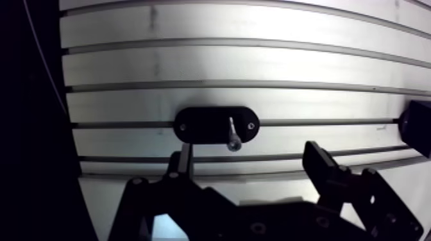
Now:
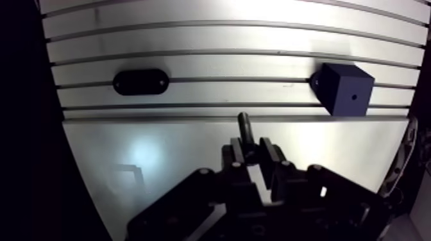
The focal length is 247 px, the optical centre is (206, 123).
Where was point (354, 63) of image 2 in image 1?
out of view
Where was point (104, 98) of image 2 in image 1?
[151, 147]
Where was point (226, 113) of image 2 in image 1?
hidden
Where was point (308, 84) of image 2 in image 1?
[397, 125]
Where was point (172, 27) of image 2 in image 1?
[267, 47]
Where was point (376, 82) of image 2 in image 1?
out of view
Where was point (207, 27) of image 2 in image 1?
[311, 52]
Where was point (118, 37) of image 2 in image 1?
[185, 54]
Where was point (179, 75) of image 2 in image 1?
[270, 117]
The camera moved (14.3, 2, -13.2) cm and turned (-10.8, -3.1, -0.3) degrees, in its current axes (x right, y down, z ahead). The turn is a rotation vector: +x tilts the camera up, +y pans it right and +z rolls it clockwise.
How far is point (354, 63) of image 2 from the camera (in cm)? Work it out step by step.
Same point in image 1: out of view, so can't triangulate
Depth ≈ 39.9 cm
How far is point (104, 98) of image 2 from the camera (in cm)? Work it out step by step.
Same point in image 1: (151, 147)
Lens distortion: too large to triangulate
Depth ≈ 44.8 cm
